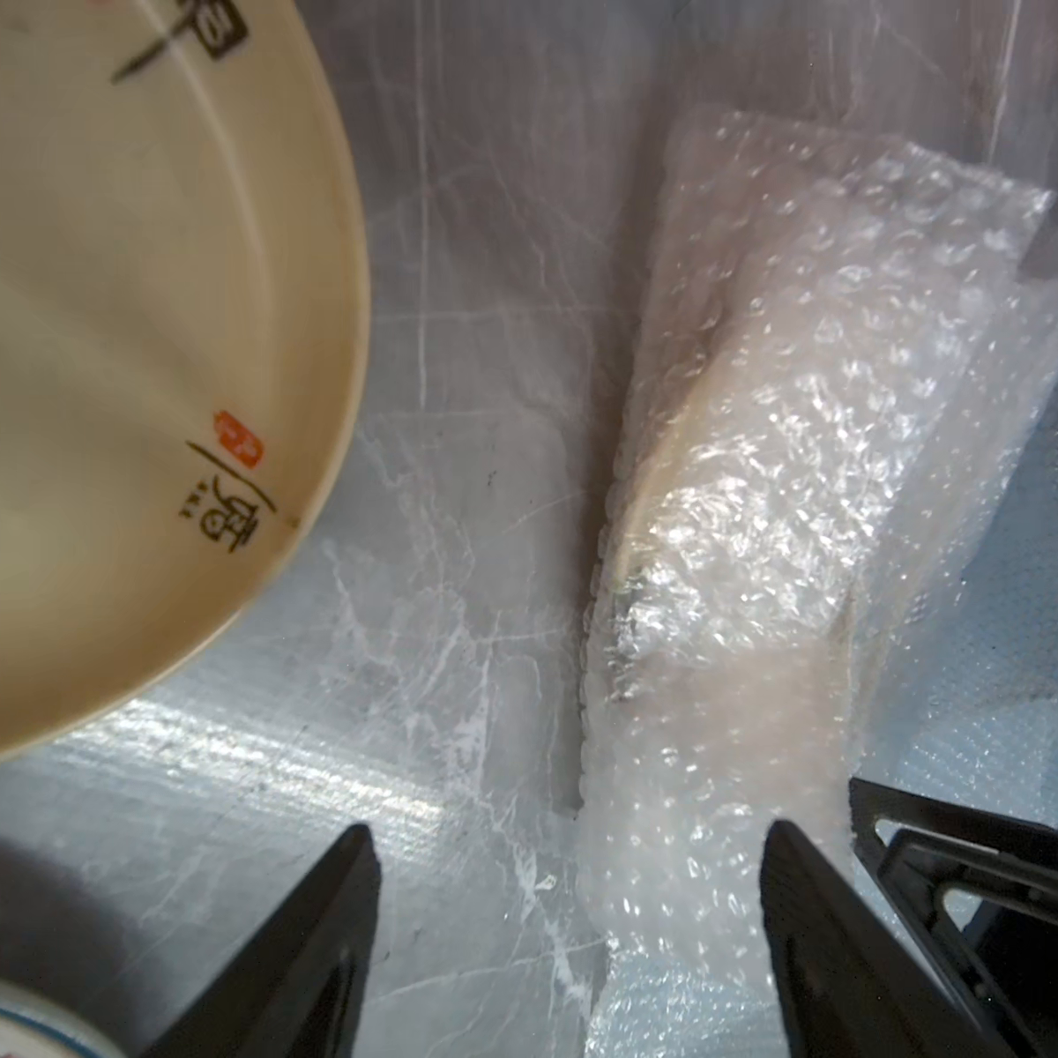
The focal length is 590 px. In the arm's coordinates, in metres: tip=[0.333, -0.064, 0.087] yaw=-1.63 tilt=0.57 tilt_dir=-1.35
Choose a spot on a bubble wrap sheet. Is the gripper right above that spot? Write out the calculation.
Bubble wrap sheet: pixel (849, 328)
Going straight down, the gripper lands at: (429, 648)
Error right in the image ≈ 0.099 m
Error up in the image ≈ 0.074 m
Image right, in the arm's axes = (cos(yaw), sin(yaw)) = (cos(-1.63), sin(-1.63)) = (-0.059, -0.998)
Image up, in the arm's axes = (-sin(yaw), cos(yaw)) = (0.998, -0.059)
Move = error right * image right + error up * image up = 0.099 * (-0.059, -0.998) + 0.074 * (0.998, -0.059) = (0.068, -0.103) m
New position = tip + move = (0.333, -0.064) + (0.068, -0.103) = (0.401, -0.167) m
Length of the move = sqrt(0.068^2 + (-0.103)^2) = 0.123 m
Lined up (within 0.02 m)? 0.123 >= 0.02, so no
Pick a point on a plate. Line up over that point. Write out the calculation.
Plate: pixel (61, 284)
Going straight down, the gripper lands at: (429, 648)
Error right in the image ≈ -0.056 m
Error up in the image ≈ 0.082 m
Image right, in the arm's axes = (cos(yaw), sin(yaw)) = (cos(-1.63), sin(-1.63)) = (-0.059, -0.998)
Image up, in the arm's axes = (-sin(yaw), cos(yaw)) = (0.998, -0.059)
Move = error right * image right + error up * image up = -0.056 * (-0.059, -0.998) + 0.082 * (0.998, -0.059) = (0.085, 0.051) m
New position = tip + move = (0.333, -0.064) + (0.085, 0.051) = (0.418, -0.013) m
Length of the move = sqrt(0.085^2 + 0.051^2) = 0.099 m
Already lined up (within 0.02 m)? 0.099 >= 0.02, so no
